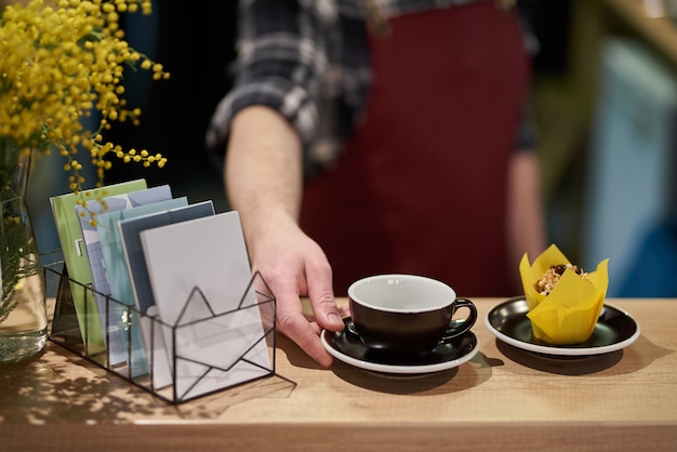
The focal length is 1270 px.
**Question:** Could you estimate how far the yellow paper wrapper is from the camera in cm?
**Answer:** roughly 127 cm

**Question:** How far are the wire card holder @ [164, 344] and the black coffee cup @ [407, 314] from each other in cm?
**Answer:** roughly 23 cm

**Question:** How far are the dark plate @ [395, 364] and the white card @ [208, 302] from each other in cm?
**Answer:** roughly 19 cm

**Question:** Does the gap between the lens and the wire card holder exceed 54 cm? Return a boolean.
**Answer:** true

